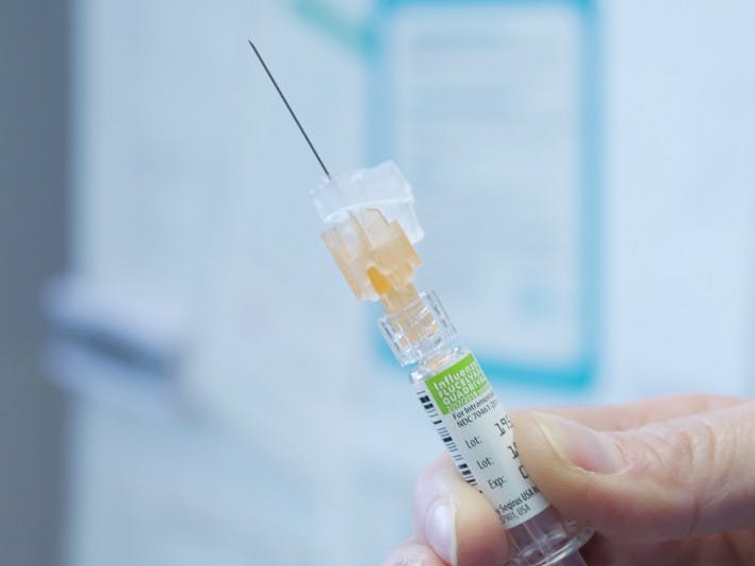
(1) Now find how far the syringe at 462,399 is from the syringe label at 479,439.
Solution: 0.3 inches.
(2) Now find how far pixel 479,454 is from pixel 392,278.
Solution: 1.2 inches.
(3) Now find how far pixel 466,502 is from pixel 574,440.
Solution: 0.8 inches.
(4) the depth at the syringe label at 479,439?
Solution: 10.3 inches.
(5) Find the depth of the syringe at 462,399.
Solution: 10.2 inches.
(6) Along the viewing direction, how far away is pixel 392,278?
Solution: 10.4 inches.
